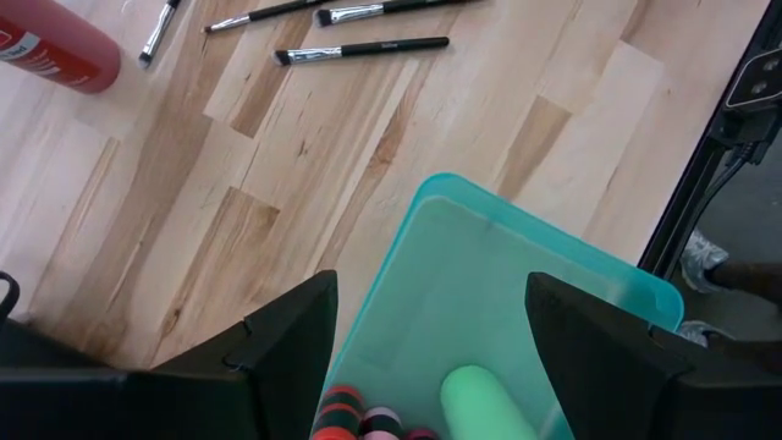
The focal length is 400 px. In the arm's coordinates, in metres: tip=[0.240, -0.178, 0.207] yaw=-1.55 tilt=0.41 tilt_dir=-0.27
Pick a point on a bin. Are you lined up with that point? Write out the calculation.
Bin: pixel (538, 232)
Where the gripper would land: (375, 258)
Offset right in the image ≈ 0.126 m
Offset up in the image ≈ 0.020 m
Image right, in the arm's axes = (cos(yaw), sin(yaw)) = (cos(-1.55), sin(-1.55)) = (0.021, -1.000)
Image up, in the arm's axes = (-sin(yaw), cos(yaw)) = (1.000, 0.021)
Move = offset right · image right + offset up · image up = 0.126 · (0.021, -1.000) + 0.020 · (1.000, 0.021) = (0.023, -0.126) m
Goal = tip + move = (0.240, -0.178) + (0.023, -0.126) = (0.263, -0.304) m
Length of the move = √(0.023² + (-0.126)²) = 0.128 m
Lined up (within 0.02 m)? 0.128 ≥ 0.02, so no
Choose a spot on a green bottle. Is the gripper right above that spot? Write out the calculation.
Green bottle: pixel (488, 403)
Where the gripper would land: (375, 258)
Offset right in the image ≈ 0.067 m
Offset up in the image ≈ -0.090 m
Image right, in the arm's axes = (cos(yaw), sin(yaw)) = (cos(-1.55), sin(-1.55)) = (0.021, -1.000)
Image up, in the arm's axes = (-sin(yaw), cos(yaw)) = (1.000, 0.021)
Move = offset right · image right + offset up · image up = 0.067 · (0.021, -1.000) + (-0.090) · (1.000, 0.021) = (-0.089, -0.069) m
Goal = tip + move = (0.240, -0.178) + (-0.089, -0.069) = (0.151, -0.247) m
Length of the move = √((-0.089)² + (-0.069)²) = 0.113 m
Lined up (within 0.02 m)? 0.113 ≥ 0.02, so no
